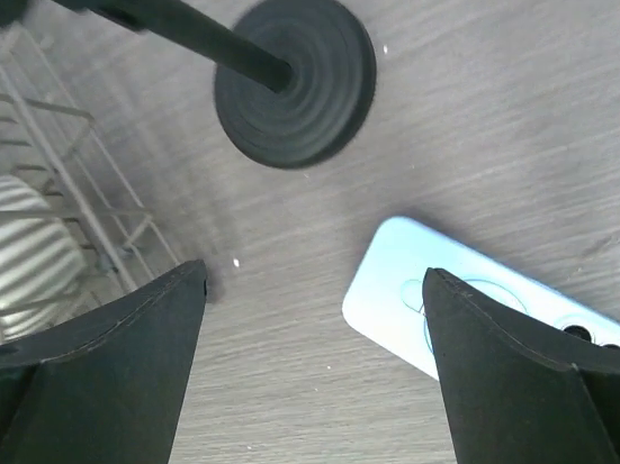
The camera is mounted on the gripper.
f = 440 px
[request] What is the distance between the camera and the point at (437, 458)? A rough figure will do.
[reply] 26 cm.
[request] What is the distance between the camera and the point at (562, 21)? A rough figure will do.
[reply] 22 cm.
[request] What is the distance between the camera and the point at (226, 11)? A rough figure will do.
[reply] 31 cm.
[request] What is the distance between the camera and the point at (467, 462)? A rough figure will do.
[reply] 11 cm.
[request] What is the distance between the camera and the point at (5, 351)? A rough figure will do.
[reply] 8 cm.
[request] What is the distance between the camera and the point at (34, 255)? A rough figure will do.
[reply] 26 cm.
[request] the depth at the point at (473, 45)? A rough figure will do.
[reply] 24 cm.
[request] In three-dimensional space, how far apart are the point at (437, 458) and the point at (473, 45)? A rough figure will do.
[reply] 24 cm.
